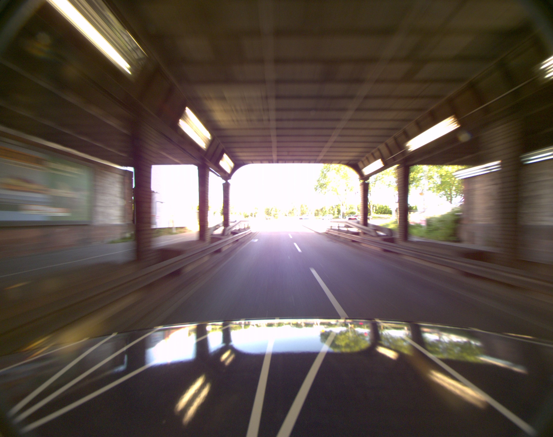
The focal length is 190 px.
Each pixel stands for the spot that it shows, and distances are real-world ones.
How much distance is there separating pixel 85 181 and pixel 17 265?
14.0 ft

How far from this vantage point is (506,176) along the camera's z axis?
3.92 meters

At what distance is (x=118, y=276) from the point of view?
3.16 m

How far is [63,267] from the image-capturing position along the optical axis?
610 cm

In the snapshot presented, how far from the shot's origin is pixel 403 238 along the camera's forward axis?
736 cm

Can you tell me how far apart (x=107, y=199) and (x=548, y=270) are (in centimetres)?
1910

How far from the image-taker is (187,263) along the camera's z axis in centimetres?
523

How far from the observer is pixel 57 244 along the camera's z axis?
7853 mm

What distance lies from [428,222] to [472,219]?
4387 millimetres

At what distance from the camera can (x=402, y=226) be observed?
24.1 ft

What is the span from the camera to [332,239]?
15242 millimetres

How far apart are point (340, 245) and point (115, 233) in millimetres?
12928

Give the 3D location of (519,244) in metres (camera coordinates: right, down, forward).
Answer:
(4.97, 0.49, 3.98)

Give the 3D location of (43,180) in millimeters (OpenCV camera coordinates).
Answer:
(-8860, -1528, 7343)

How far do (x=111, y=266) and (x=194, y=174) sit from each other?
4.02m

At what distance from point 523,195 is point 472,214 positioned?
926 cm

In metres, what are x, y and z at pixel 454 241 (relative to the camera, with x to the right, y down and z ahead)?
(10.61, 1.25, 11.64)

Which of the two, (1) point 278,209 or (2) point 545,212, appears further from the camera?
(1) point 278,209

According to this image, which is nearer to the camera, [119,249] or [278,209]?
[119,249]

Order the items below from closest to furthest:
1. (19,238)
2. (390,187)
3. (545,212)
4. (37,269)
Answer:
(37,269) → (19,238) → (545,212) → (390,187)

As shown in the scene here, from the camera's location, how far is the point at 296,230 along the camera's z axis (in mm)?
23198

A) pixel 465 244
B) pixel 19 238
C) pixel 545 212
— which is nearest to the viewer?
pixel 19 238

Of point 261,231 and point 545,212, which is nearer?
point 545,212
